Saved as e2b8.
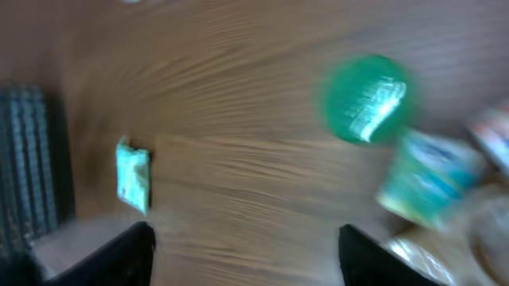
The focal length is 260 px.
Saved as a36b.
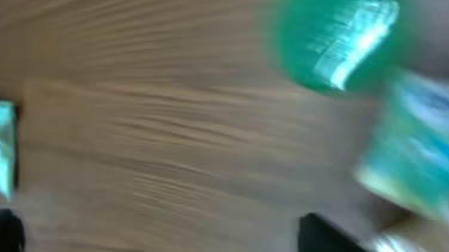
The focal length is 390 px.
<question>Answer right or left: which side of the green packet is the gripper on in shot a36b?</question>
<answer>Left</answer>
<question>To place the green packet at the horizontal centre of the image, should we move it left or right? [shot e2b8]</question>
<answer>Left</answer>
